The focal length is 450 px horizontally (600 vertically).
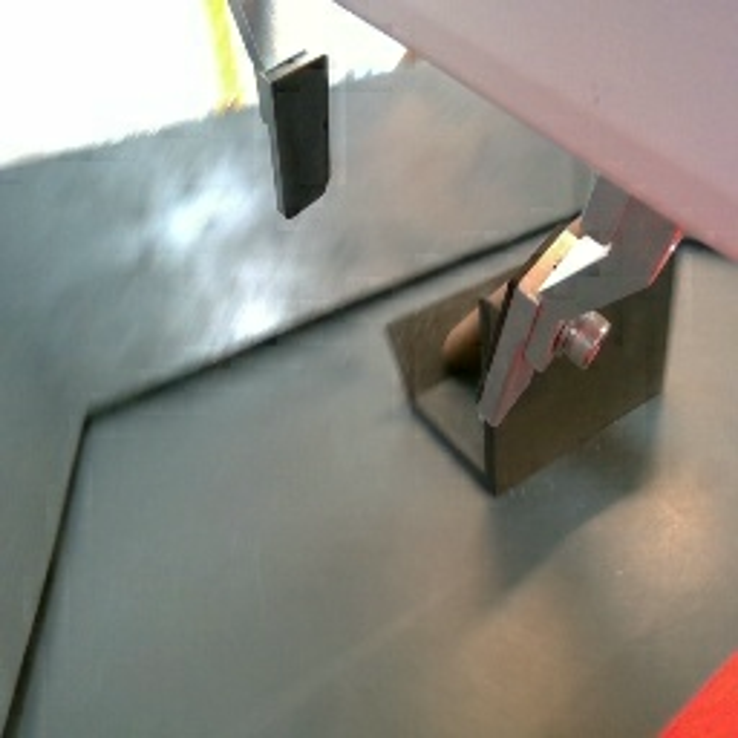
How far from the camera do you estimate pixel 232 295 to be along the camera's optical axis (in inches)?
15.32

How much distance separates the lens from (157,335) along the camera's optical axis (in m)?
0.368

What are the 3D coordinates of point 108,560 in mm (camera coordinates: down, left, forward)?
(73, 130, 230)

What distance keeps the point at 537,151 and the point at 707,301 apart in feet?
0.815

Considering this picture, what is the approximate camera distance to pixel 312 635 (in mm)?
178

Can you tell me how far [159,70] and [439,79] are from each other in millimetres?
318

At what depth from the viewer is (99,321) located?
1.192 ft

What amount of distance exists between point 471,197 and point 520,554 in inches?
13.51

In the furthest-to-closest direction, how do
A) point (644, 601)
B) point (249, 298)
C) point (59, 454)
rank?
1. point (249, 298)
2. point (59, 454)
3. point (644, 601)

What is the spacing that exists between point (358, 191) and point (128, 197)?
0.211 meters

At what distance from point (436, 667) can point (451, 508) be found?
0.212 feet

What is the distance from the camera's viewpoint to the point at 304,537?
21.8 cm

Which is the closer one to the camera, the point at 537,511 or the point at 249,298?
the point at 537,511

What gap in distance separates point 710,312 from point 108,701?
0.378 meters

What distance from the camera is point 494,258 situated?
452 millimetres

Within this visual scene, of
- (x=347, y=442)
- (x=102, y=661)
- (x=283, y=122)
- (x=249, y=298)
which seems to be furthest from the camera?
(x=249, y=298)

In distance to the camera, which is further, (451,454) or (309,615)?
(451,454)

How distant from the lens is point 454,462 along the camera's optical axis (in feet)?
0.784

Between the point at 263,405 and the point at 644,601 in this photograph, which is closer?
the point at 644,601

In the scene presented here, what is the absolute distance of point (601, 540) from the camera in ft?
0.610

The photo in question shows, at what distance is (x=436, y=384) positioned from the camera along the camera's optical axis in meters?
0.282

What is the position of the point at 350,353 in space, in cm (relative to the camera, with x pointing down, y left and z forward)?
(-1.1, 0.8, 35.5)

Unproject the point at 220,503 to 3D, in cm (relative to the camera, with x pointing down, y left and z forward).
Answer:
(5.4, 7.7, 24.9)
